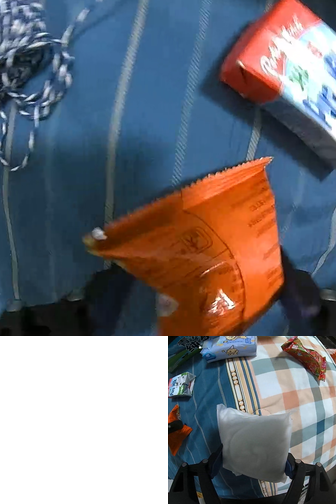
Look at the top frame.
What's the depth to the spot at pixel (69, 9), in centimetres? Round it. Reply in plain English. The spot at pixel (69, 9) appears at a camera distance of 8 centimetres.
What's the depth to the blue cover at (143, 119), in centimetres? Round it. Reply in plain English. The distance from the camera to the blue cover at (143, 119) is 9 centimetres.
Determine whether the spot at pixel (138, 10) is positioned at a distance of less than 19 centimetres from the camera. yes
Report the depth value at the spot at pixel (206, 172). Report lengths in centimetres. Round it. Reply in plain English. The distance from the camera to the spot at pixel (206, 172) is 10 centimetres.
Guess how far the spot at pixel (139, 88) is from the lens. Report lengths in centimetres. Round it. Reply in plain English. The spot at pixel (139, 88) sits 9 centimetres from the camera.
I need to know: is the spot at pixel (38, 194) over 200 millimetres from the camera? no
